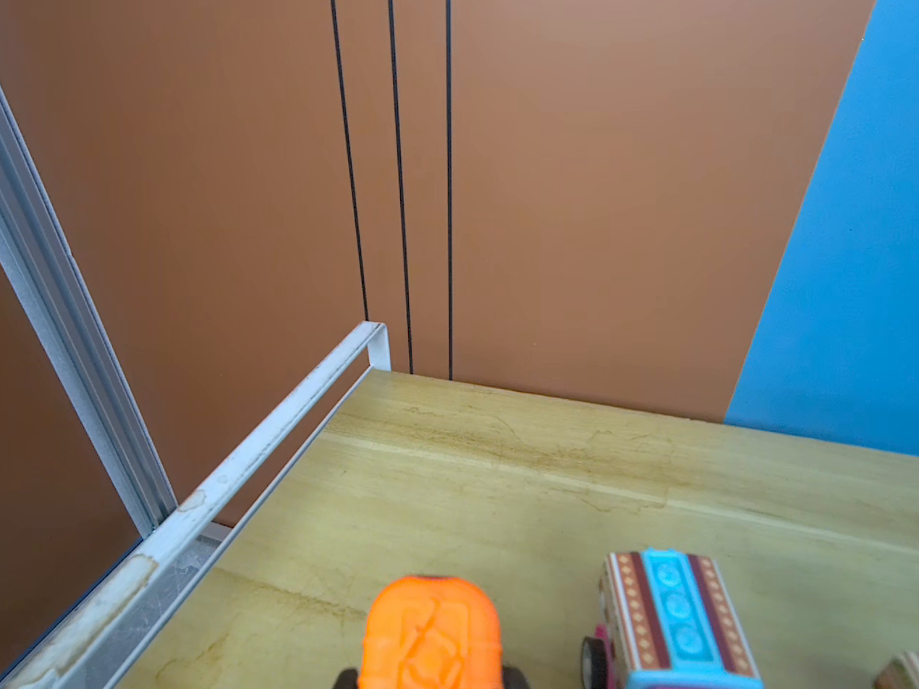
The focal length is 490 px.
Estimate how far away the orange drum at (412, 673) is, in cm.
7.3
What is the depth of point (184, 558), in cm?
15.1
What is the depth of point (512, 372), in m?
0.38
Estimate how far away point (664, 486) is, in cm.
18.0
